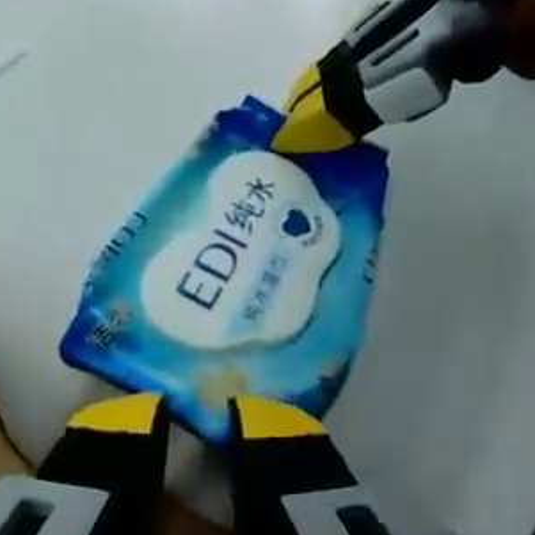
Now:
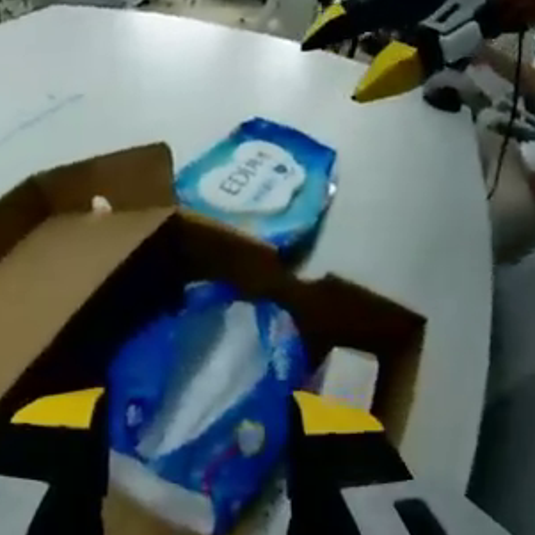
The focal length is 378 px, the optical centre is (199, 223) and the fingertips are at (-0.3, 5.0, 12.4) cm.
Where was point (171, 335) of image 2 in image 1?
out of view
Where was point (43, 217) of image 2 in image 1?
out of view
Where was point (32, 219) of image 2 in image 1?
out of view
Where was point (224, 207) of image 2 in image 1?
[191, 340]
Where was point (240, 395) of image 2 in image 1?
out of view
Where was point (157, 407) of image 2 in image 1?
out of view
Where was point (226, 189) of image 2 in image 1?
[192, 295]
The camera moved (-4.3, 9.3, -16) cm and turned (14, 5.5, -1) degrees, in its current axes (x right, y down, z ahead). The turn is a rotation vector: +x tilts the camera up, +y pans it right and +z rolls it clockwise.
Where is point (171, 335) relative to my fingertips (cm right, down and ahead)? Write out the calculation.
In image 1: out of view, so can't triangulate
Estimated depth ~ 19.3 cm
Right of the camera ~ -1.5 cm
Down from the camera ~ 5.9 cm
From the fingertips = (right, down, depth) - fingertips = (-1.5, 5.9, 19.3) - (-0.3, 5.0, 12.4) = (-1.2, 0.9, 6.9) cm
If I closed now, would that point be between the fingertips? no
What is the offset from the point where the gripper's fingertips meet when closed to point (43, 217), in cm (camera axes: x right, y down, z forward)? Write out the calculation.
In image 1: out of view, so can't triangulate
Estimated depth ~ 30.5 cm
Right of the camera ~ -13.4 cm
Down from the camera ~ -0.5 cm
From the fingertips = (right, down, depth) - fingertips = (-13.4, -0.5, 30.5) - (-0.3, 5.0, 12.4) = (-13.1, -5.5, 18.1) cm
If I closed now, would that point be between the fingertips? no
